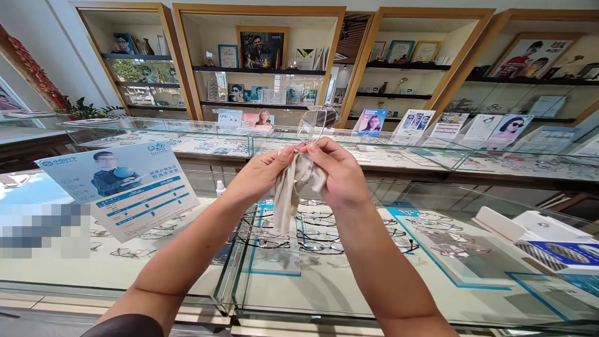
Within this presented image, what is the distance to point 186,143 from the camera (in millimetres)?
1571

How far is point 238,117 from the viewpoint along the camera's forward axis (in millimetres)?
1569

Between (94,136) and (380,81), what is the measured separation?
397.3 cm

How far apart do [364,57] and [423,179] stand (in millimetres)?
1750

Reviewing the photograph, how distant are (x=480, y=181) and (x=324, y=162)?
2.59 metres

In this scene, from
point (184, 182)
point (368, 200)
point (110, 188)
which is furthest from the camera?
point (184, 182)

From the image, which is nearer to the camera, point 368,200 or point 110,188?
point 368,200

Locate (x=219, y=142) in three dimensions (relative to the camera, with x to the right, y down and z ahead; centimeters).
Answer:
(-91.3, -40.3, 170.7)

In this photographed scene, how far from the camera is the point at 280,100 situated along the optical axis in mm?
2191

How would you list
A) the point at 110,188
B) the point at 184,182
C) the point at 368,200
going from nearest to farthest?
1. the point at 368,200
2. the point at 110,188
3. the point at 184,182

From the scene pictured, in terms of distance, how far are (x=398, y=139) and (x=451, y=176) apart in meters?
0.71

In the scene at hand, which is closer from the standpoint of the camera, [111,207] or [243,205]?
[243,205]

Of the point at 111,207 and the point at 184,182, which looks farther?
the point at 184,182

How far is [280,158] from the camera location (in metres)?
0.22

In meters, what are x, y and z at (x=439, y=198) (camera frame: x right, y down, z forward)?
(1.581, 0.464, 2.101)

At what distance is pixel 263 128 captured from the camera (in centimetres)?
158.1

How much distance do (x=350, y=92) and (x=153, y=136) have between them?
2.58 meters

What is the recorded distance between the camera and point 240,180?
0.21m

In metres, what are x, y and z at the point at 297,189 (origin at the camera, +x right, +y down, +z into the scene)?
(-0.004, 0.042, 0.246)

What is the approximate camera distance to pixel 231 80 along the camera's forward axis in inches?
81.88

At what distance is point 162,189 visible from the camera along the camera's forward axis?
1.264ft

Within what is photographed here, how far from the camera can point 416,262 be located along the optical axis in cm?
65.3

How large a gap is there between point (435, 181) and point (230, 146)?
2.14 meters
